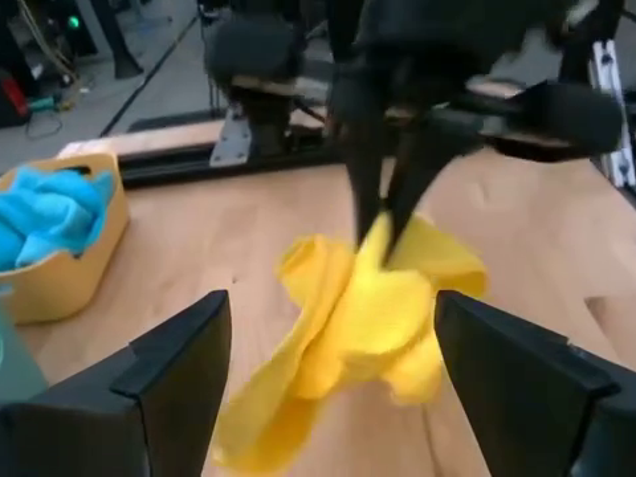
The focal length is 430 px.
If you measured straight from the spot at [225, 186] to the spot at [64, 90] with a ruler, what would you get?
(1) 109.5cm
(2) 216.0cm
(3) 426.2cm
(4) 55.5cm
(3) 426.2cm
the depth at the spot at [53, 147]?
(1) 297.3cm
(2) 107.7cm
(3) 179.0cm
(1) 297.3cm
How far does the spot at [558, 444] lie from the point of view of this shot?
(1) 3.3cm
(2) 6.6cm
(2) 6.6cm
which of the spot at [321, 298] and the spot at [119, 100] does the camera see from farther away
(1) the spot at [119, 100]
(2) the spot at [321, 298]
(1) the spot at [119, 100]
